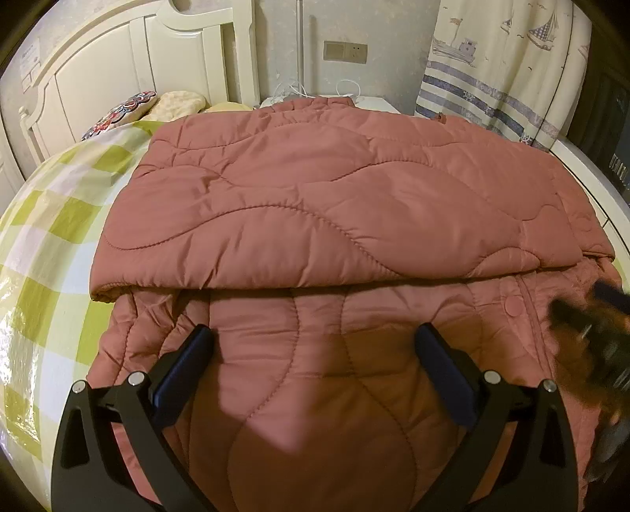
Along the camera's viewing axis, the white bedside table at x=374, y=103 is 80 cm out.
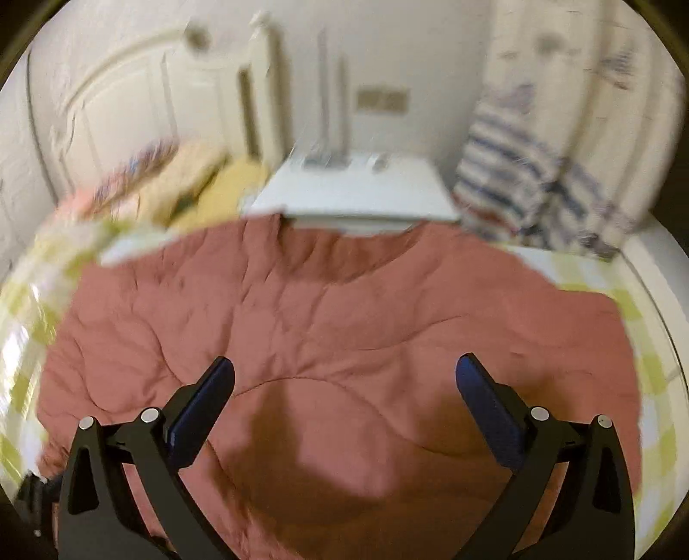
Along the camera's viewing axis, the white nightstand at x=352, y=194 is 66 cm out.
